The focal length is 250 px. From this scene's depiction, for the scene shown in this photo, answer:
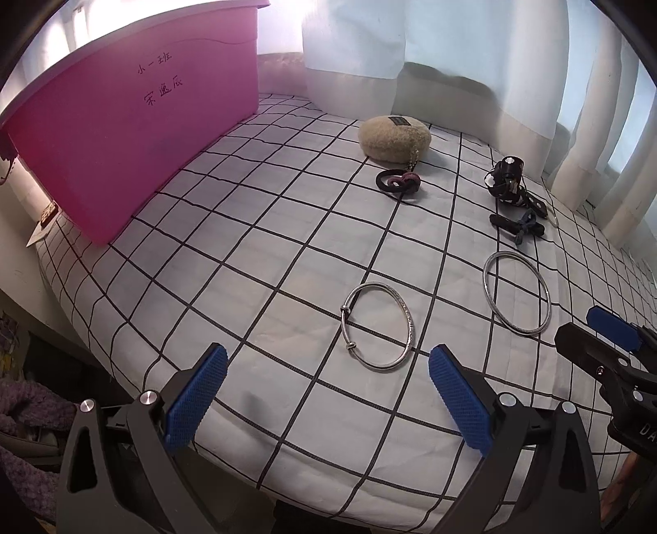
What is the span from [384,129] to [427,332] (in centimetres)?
18.5

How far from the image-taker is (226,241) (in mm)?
183

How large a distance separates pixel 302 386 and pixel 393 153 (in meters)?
0.212

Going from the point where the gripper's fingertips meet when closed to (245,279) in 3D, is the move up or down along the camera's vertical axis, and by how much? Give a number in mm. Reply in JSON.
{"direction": "up", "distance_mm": 31}

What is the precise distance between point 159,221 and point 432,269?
0.242m

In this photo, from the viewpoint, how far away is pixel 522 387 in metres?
0.119

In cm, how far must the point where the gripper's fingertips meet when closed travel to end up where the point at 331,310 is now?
2.6

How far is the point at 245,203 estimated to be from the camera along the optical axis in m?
0.204

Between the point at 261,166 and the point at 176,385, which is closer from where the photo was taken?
the point at 176,385

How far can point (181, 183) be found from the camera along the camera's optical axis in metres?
0.225

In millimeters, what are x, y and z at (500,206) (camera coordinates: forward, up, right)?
(209, 70, 176)

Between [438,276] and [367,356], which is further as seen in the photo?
[438,276]

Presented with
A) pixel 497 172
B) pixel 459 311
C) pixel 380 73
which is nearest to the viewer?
pixel 459 311

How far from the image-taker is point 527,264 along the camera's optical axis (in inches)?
6.67

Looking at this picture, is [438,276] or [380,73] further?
[380,73]

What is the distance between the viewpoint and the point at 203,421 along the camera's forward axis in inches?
4.50

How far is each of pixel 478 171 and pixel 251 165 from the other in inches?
10.04

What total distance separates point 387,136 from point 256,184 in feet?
0.433

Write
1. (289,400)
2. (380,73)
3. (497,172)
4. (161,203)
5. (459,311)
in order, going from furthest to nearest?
(380,73) → (161,203) → (497,172) → (459,311) → (289,400)

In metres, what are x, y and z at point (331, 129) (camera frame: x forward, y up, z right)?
(0.277, 0.181, 0.003)

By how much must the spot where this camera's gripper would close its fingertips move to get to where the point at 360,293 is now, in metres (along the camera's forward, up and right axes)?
(0.029, 0.023, 0.020)

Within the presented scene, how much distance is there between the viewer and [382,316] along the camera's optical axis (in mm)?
151

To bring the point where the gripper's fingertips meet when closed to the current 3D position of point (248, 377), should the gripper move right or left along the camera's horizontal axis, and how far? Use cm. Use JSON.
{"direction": "left", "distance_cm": 4.6}

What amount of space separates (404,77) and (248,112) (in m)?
0.234

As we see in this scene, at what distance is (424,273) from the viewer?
0.167m

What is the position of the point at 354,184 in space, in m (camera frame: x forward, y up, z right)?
(0.216, 0.081, 0.023)

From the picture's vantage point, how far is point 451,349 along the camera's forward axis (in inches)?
5.41
